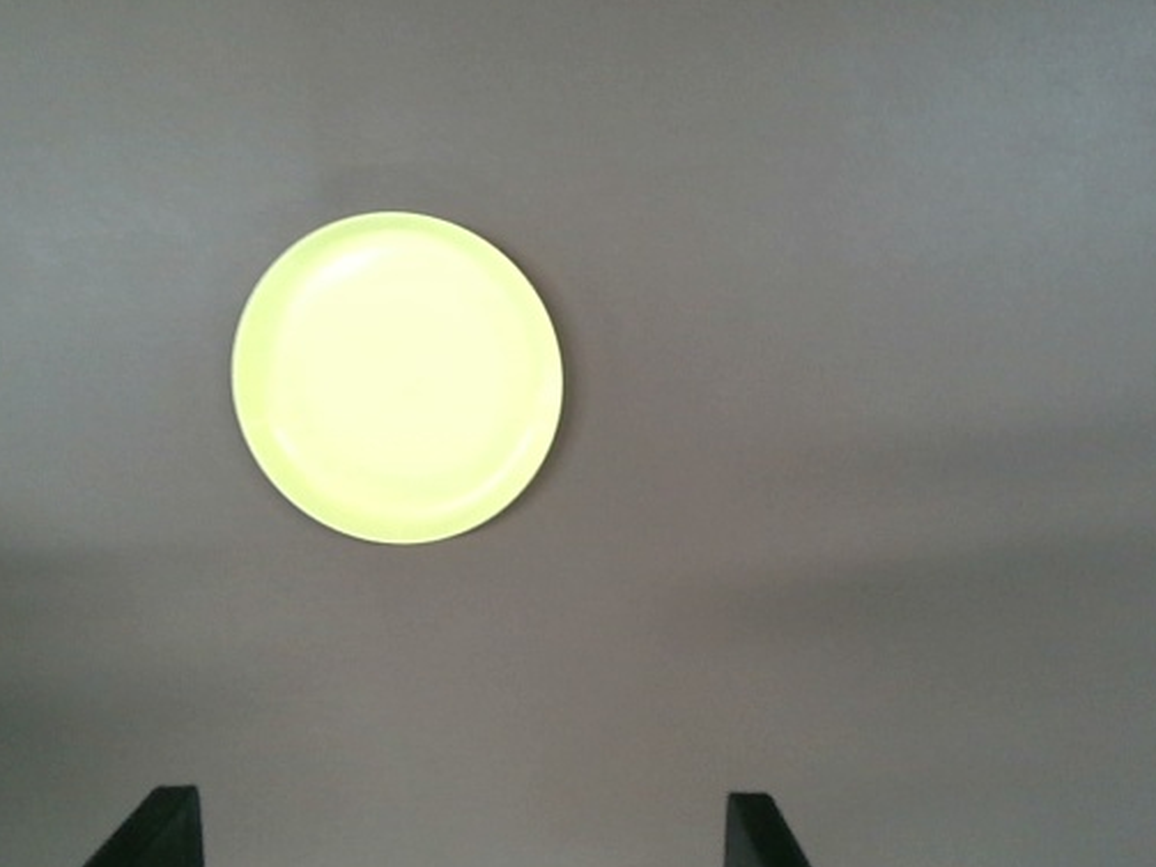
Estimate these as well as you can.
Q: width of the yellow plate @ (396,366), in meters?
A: About 0.187 meters
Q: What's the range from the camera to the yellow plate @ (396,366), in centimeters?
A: About 50.8 centimeters
